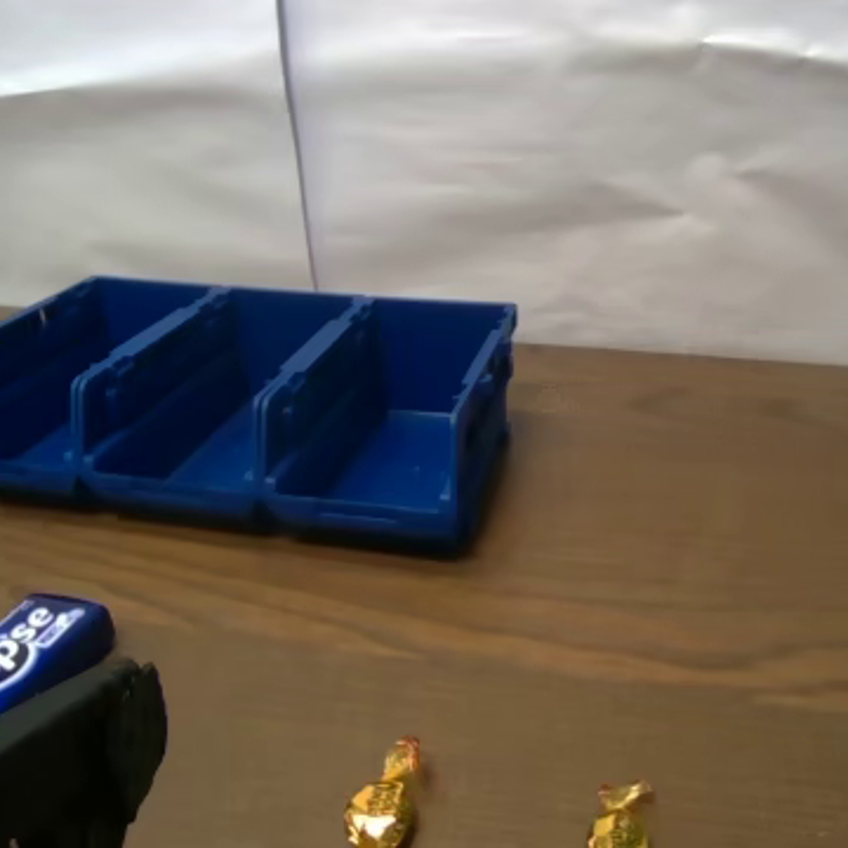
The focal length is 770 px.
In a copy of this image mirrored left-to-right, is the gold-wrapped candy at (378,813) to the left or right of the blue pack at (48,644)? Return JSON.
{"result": "left"}
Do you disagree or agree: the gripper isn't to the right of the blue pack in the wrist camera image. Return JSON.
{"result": "disagree"}
